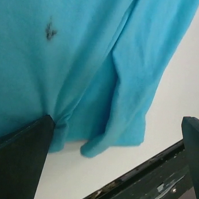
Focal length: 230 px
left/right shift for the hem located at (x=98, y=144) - left by 18 mm
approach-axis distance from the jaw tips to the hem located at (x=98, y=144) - 8 mm
